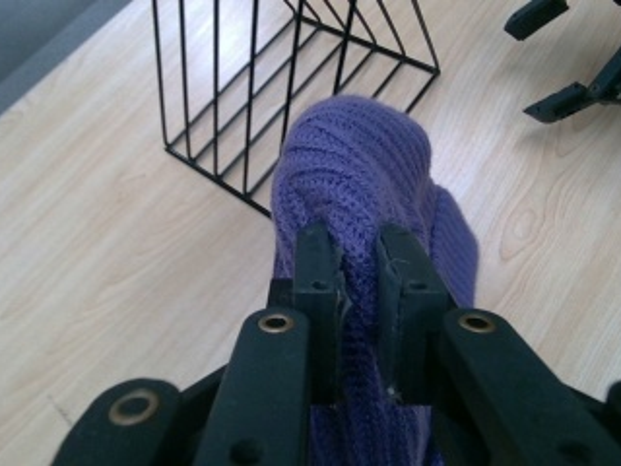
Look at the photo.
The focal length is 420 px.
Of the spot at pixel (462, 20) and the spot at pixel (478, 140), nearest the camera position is the spot at pixel (478, 140).
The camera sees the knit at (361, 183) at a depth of 11 cm.
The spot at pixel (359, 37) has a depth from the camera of 39 cm.
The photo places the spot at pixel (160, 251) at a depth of 32 cm.
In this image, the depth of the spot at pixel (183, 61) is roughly 36 cm.
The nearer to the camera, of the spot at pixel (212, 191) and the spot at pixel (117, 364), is the spot at pixel (117, 364).
